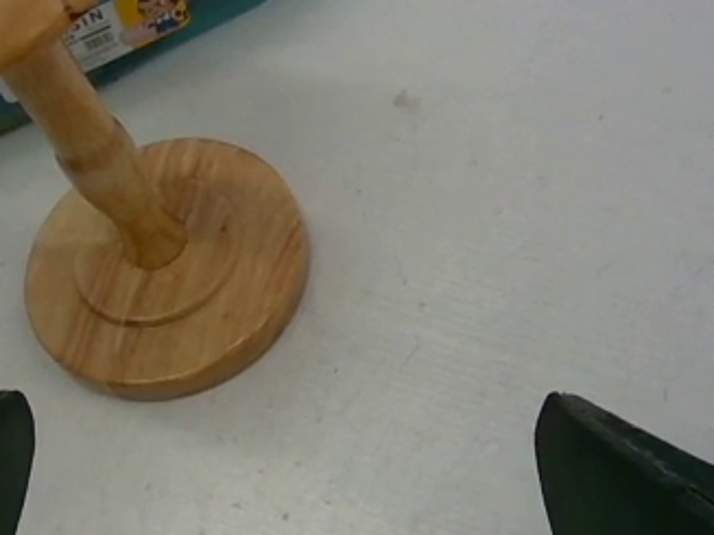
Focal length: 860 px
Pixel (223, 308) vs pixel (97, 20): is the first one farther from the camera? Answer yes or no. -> no
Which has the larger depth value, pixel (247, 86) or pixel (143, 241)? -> pixel (247, 86)
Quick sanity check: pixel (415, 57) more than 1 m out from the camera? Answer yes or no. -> no
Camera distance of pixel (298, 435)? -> ~0.405 m
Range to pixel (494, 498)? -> ~0.376 m
